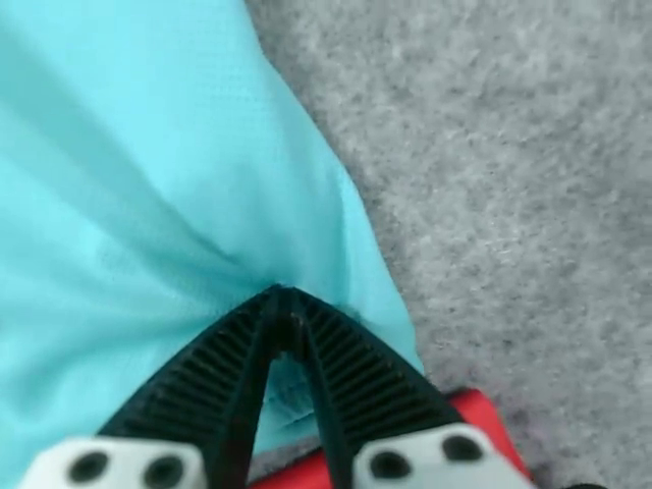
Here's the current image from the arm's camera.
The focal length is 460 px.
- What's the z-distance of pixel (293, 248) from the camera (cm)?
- Seen from the camera, pixel (293, 248) lies at a depth of 12.1 cm.
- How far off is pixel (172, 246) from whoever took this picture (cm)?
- Pixel (172, 246) lies at roughly 12.0 cm from the camera.
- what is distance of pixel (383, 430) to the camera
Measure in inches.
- In this image, the depth of pixel (383, 430) is roughly 3.3 in.
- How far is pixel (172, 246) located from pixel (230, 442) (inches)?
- From pixel (172, 246) to pixel (230, 442) it is 2.1 in.
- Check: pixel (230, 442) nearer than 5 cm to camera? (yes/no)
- no
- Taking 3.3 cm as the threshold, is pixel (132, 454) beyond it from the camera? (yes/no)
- yes
